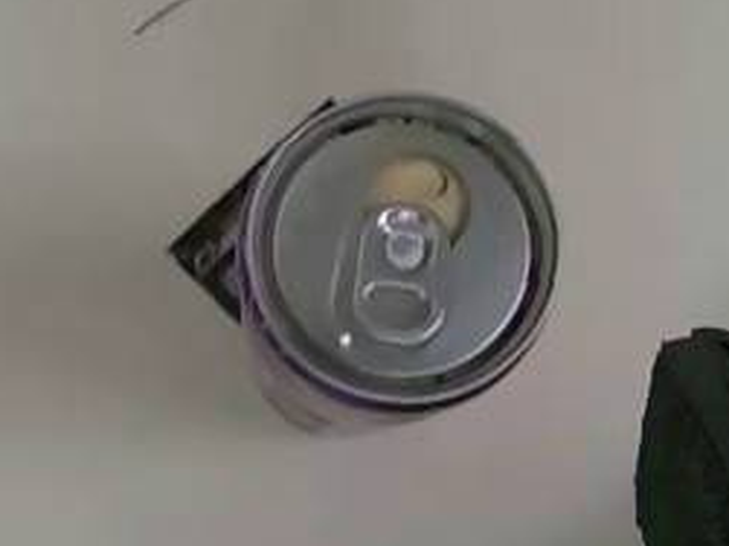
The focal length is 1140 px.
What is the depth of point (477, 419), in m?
0.343
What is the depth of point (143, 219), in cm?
34.8
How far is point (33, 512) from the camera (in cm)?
33.2
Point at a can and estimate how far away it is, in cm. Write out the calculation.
Position in the image: (402, 230)
Edge pixels: (383, 97), (412, 416)
Apparent span = sqrt((412 - 383)^2 + (416 - 97)^2) = 320 px
Real span: about 5.6 cm
Distance from the camera = focal length * real span / apparent span = 1140 * 5.6 / 320 = 19.9 cm
